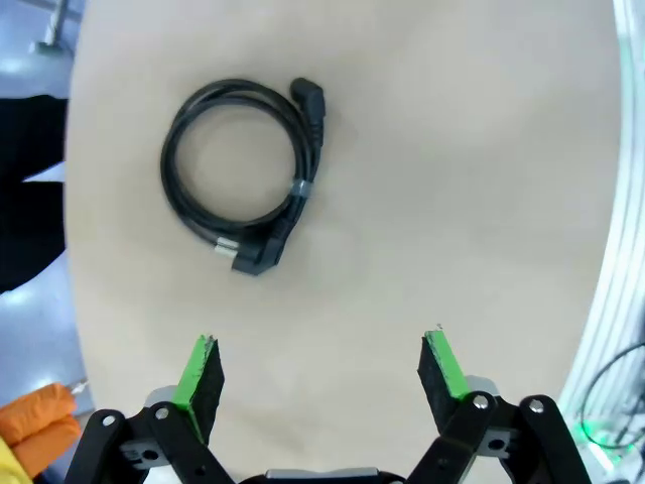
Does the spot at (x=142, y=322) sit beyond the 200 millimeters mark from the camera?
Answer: Yes
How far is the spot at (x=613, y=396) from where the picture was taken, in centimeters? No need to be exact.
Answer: Around 46 centimeters
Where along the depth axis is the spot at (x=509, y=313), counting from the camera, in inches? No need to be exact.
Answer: Around 12 inches
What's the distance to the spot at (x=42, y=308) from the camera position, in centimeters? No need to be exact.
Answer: Around 155 centimeters
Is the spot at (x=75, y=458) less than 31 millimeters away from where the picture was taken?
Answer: No
